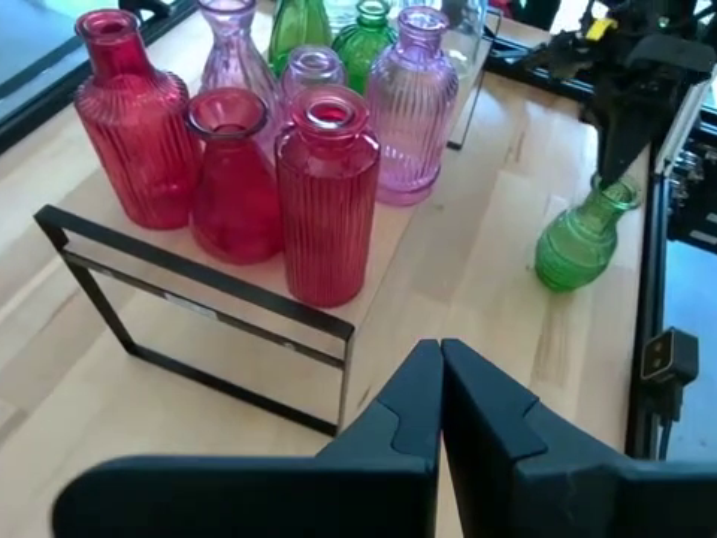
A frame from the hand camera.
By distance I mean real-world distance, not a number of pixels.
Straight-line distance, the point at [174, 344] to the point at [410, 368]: 40.4 centimetres.
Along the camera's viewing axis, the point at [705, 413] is 128.9 centimetres out.
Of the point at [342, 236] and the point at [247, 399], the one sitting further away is the point at [247, 399].
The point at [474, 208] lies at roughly 57.0 centimetres from the camera.
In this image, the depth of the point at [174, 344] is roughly 44.7 centimetres.
